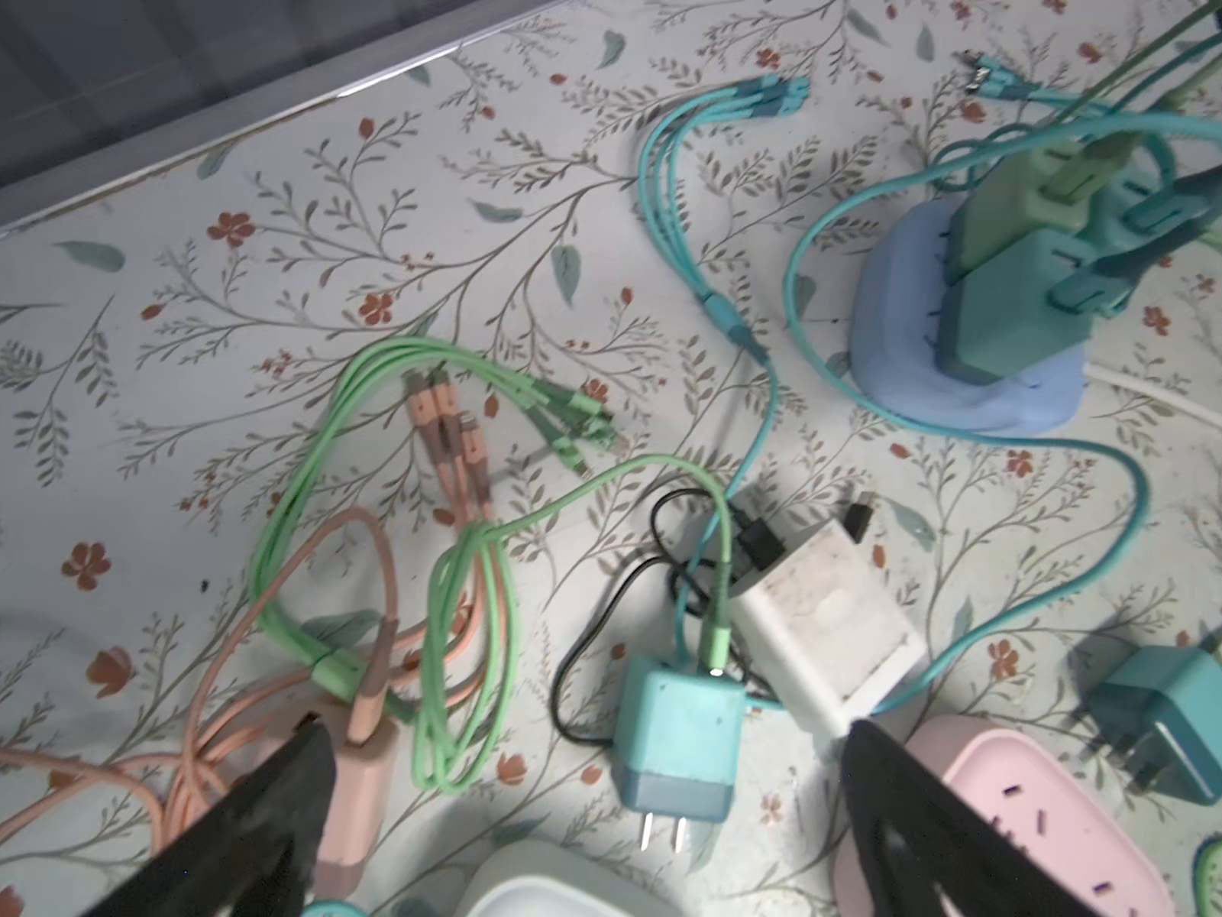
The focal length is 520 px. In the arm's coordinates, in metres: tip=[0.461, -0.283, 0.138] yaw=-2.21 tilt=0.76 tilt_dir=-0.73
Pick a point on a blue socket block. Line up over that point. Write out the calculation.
Blue socket block: at (964, 388)
Spot straight below the gripper: (555, 684)
Error right in the picture ≈ 0.177 m
Error up in the picture ≈ 0.113 m
Picture right, in the arm's axes = (cos(yaw), sin(yaw)) = (cos(-2.21), sin(-2.21)) = (-0.597, -0.803)
Picture up, in the arm's axes = (-sin(yaw), cos(yaw)) = (0.803, -0.597)
Move = error right * picture right + error up * picture up = 0.177 * (-0.597, -0.803) + 0.113 * (0.803, -0.597) = (-0.015, -0.210) m
New position = tip + move = (0.461, -0.283) + (-0.015, -0.210) = (0.446, -0.493) m
Length of the move = sqrt((-0.015)^2 + (-0.210)^2) = 0.211 m
Lined up before moving (within 0.02 m)? 0.211 >= 0.02, so no
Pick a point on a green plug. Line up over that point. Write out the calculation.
Green plug: at (995, 215)
Spot straight below the gripper: (555, 684)
Error right in the picture ≈ 0.176 m
Error up in the picture ≈ 0.171 m
Picture right, in the arm's axes = (cos(yaw), sin(yaw)) = (cos(-2.21), sin(-2.21)) = (-0.597, -0.803)
Picture up, in the arm's axes = (-sin(yaw), cos(yaw)) = (0.803, -0.597)
Move = error right * picture right + error up * picture up = 0.176 * (-0.597, -0.803) + 0.171 * (0.803, -0.597) = (0.032, -0.243) m
New position = tip + move = (0.461, -0.283) + (0.032, -0.243) = (0.493, -0.526) m
Length of the move = sqrt(0.032^2 + (-0.243)^2) = 0.245 m
Lined up before moving (within 0.02 m)? 0.245 >= 0.02, so no
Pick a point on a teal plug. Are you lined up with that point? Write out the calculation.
Teal plug: at (1003, 325)
Spot straight below the gripper: (555, 684)
Error right in the picture ≈ 0.165 m
Error up in the picture ≈ 0.121 m
Picture right, in the arm's axes = (cos(yaw), sin(yaw)) = (cos(-2.21), sin(-2.21)) = (-0.597, -0.803)
Picture up, in the arm's axes = (-sin(yaw), cos(yaw)) = (0.803, -0.597)
Move = error right * picture right + error up * picture up = 0.165 * (-0.597, -0.803) + 0.121 * (0.803, -0.597) = (-0.001, -0.205) m
New position = tip + move = (0.461, -0.283) + (-0.001, -0.205) = (0.460, -0.488) m
Length of the move = sqrt((-0.001)^2 + (-0.205)^2) = 0.205 m
Lined up (within 0.02 m)? 0.205 >= 0.02, so no
